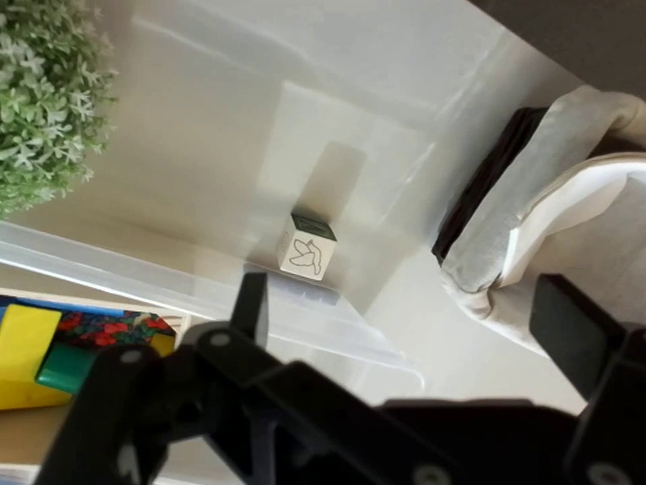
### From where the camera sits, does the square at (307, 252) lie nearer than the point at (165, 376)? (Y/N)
N.

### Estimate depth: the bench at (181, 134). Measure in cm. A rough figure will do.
31 centimetres.

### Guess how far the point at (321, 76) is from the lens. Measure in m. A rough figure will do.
0.31 metres.

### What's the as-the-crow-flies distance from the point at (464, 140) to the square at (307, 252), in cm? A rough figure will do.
14 centimetres.

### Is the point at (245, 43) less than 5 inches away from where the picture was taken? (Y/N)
N.

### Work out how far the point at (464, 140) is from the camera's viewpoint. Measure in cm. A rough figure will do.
35 centimetres.

